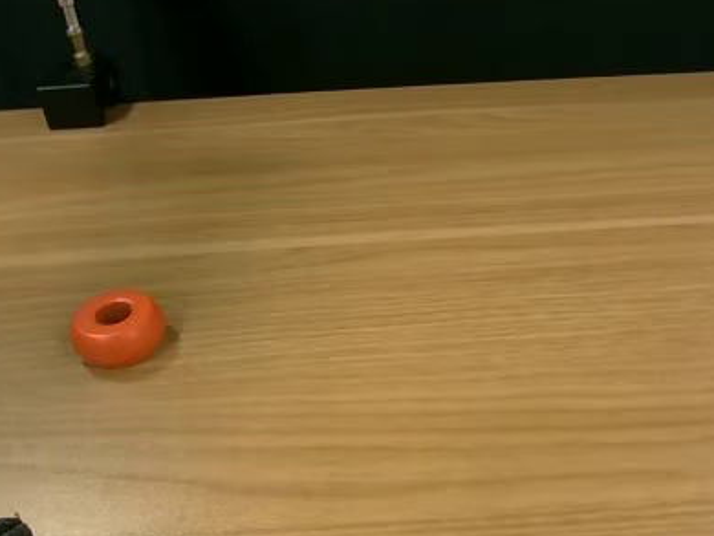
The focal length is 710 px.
[INFO] point x=625, y=176 to point x=489, y=465 depth separation: 18.3 cm
[INFO] measured depth of point x=513, y=101: 57.1 cm
[INFO] point x=559, y=88 depth estimate: 58.7 cm
[INFO] estimated 3D distance, point x=680, y=152 to point x=513, y=101: 14.1 cm
[INFO] farther from camera (point x=52, y=529 vs point x=680, y=152): point x=680, y=152
[INFO] point x=509, y=242 distance to camera: 40.6 cm
